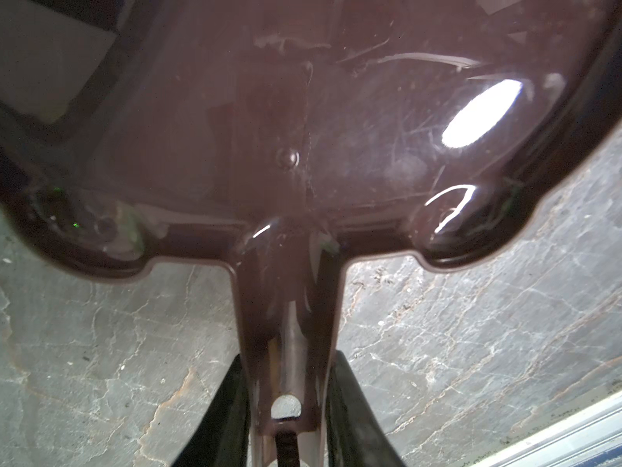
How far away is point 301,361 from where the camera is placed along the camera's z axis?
0.271 ft

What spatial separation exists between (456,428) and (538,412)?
48 millimetres

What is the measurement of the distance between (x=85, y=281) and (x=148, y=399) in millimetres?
70

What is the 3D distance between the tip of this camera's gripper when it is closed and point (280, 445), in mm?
38

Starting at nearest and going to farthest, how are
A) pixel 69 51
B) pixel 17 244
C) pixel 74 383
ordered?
pixel 69 51, pixel 17 244, pixel 74 383

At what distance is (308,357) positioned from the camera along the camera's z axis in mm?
83

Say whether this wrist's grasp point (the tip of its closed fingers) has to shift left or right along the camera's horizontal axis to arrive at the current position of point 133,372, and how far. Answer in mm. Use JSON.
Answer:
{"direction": "left", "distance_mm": 74}

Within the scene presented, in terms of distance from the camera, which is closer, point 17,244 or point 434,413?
point 17,244

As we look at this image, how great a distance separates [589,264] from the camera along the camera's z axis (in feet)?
0.384

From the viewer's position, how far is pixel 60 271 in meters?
0.089

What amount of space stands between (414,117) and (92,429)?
0.204m

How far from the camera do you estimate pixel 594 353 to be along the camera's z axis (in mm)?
146

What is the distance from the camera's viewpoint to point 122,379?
119 mm

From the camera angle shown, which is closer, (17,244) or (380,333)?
(17,244)

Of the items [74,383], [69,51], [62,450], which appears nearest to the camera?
[69,51]

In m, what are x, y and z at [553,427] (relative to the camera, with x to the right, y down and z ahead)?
(0.148, 0.111, 0.179)

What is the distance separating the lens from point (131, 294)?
0.320 ft

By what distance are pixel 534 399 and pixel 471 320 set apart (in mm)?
82

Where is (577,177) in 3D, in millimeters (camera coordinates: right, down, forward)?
(91, -18, 97)

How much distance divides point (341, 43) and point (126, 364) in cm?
14.5

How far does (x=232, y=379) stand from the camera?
0.066 meters

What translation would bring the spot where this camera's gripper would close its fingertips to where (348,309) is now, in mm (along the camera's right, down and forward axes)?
(24, -17, 18)

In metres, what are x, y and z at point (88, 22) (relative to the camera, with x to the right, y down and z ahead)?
(-0.055, -0.048, 0.057)

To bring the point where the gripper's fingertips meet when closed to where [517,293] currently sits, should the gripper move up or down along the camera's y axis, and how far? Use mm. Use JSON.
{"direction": "up", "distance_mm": 23}

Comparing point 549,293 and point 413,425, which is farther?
point 413,425

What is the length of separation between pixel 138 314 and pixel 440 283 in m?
0.124

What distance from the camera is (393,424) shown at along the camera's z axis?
0.525 feet
